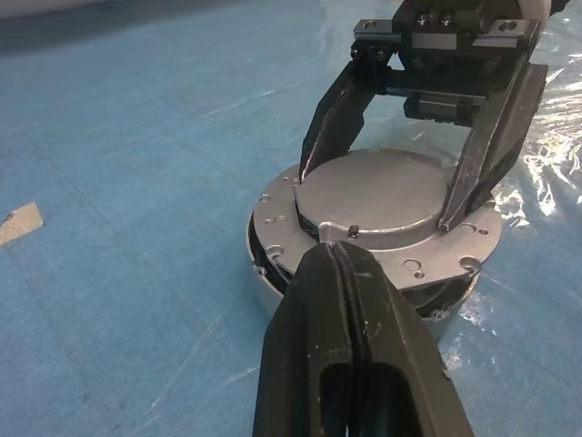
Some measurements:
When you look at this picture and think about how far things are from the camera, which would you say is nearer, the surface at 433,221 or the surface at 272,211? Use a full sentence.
When the surface at 433,221 and the surface at 272,211 are compared by distance to the camera, the closer is the surface at 433,221.
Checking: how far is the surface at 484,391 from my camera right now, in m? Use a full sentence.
The camera depth at the surface at 484,391 is 0.137m.
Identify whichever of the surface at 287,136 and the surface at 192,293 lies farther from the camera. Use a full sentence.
As for the surface at 287,136 and the surface at 192,293, the farther away is the surface at 287,136.
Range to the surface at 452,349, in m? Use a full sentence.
The surface at 452,349 appears at a camera distance of 0.148m.
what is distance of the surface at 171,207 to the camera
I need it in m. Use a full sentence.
Measured from the camera, the surface at 171,207 is 0.216m away.
